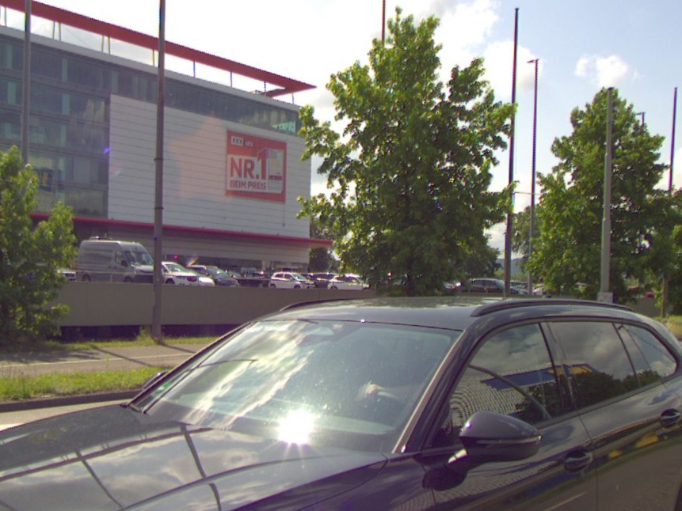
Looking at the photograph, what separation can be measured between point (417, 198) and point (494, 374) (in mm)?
22455

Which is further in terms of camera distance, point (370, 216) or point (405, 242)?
point (370, 216)

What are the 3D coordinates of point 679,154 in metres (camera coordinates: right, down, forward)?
(16.63, -4.78, 43.48)

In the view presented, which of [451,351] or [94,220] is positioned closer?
[451,351]

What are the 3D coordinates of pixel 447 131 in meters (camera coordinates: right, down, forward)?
(3.27, -3.79, 26.32)

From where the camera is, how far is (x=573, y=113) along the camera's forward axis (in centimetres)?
4002

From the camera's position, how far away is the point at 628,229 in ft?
128

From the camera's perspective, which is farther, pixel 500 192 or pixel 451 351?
pixel 500 192

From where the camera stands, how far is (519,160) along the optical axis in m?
30.8

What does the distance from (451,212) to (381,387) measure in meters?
21.7

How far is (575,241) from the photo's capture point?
124 ft

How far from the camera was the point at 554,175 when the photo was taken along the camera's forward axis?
125 feet

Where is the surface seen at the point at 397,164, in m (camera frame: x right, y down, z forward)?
(1.68, -2.74, 25.88)

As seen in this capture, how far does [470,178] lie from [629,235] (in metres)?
18.9

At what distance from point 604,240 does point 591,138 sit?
459cm

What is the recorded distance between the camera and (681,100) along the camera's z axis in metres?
43.6

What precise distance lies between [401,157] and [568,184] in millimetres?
14902

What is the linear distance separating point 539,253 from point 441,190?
45.2ft

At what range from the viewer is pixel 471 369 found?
143 inches

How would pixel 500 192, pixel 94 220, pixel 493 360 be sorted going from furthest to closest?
pixel 94 220 > pixel 500 192 > pixel 493 360

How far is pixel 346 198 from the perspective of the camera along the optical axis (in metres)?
27.2

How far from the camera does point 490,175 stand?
2421 centimetres

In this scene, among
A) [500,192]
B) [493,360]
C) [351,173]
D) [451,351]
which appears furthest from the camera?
[351,173]
